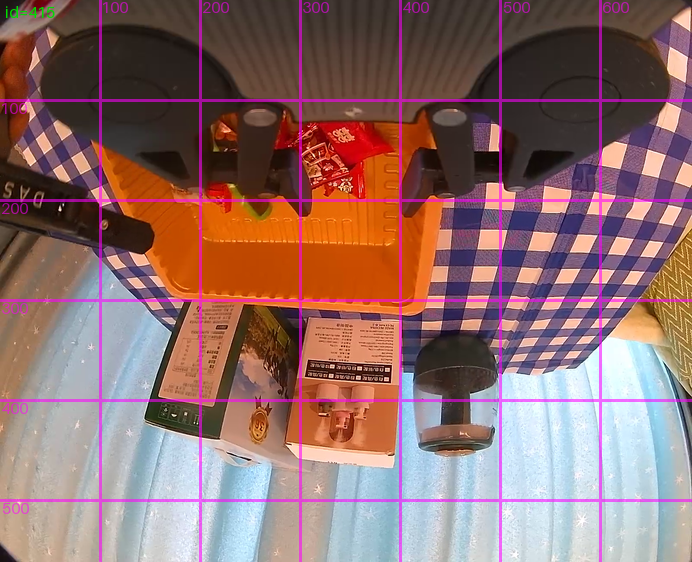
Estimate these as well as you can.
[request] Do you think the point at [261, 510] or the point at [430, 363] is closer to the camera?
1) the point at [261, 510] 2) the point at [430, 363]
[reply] 2)
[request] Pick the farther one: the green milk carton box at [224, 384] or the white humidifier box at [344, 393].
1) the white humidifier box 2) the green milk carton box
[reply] 1)
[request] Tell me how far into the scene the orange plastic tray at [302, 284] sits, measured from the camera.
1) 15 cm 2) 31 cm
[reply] 2)
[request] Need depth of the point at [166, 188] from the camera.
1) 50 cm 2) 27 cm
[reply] 2)
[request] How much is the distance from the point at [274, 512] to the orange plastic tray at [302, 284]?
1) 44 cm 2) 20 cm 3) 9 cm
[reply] 1)
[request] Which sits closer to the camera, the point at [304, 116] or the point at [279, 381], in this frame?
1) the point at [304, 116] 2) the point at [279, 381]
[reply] 1)
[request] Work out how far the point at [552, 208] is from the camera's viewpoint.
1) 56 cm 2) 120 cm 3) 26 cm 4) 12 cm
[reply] 3)
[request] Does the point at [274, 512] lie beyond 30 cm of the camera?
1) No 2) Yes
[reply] 2)
